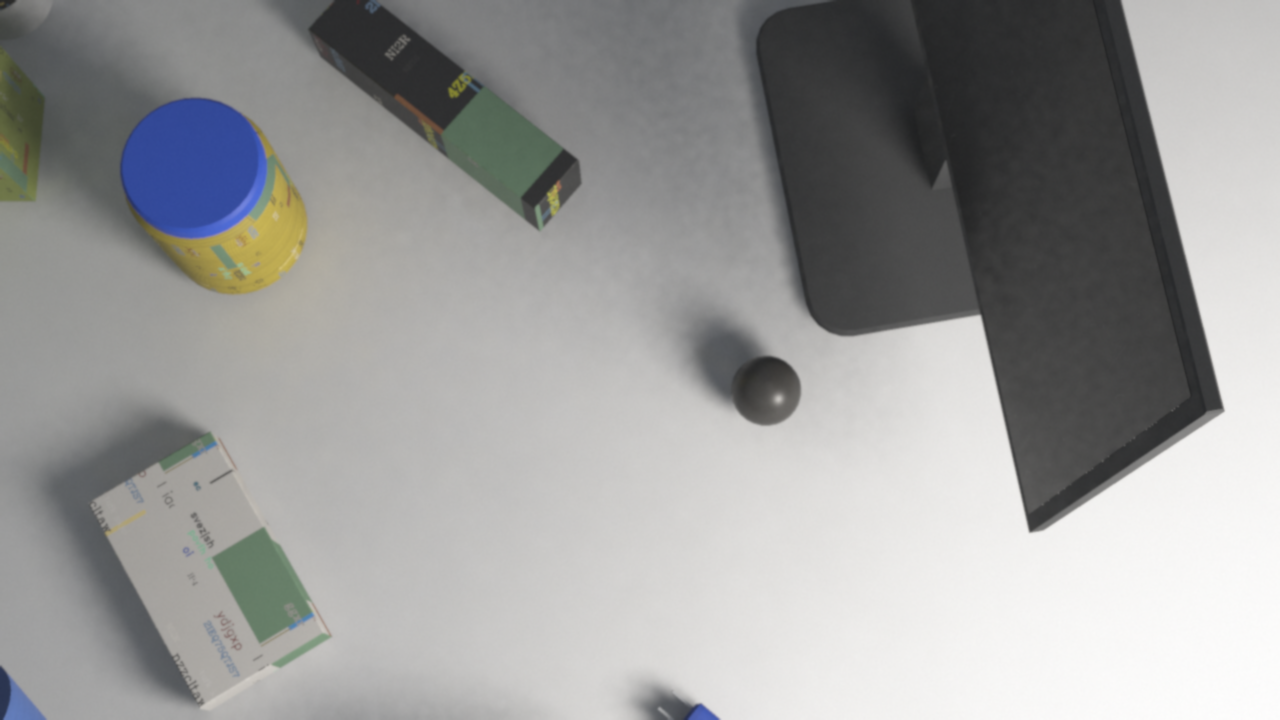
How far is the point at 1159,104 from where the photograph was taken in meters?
1.15

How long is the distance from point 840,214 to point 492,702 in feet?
1.21

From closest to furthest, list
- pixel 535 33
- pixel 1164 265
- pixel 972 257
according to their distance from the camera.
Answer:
1. pixel 1164 265
2. pixel 972 257
3. pixel 535 33

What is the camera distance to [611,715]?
106.6cm

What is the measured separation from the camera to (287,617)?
1.05m

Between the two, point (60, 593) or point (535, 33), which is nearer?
point (60, 593)

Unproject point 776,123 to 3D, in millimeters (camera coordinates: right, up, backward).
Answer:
(86, 150, -1141)

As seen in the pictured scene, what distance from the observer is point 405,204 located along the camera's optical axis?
1.14 metres

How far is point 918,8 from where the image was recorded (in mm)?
1035

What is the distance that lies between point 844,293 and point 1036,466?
0.22 metres

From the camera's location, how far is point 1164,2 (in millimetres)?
1169

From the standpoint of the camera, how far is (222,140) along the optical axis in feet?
3.34

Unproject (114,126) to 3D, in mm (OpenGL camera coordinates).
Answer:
(-337, 150, -1154)

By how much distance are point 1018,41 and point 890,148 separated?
0.30m

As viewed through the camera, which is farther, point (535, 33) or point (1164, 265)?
point (535, 33)

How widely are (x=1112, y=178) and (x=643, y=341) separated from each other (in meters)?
0.44

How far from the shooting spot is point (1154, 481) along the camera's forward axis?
1.10 meters
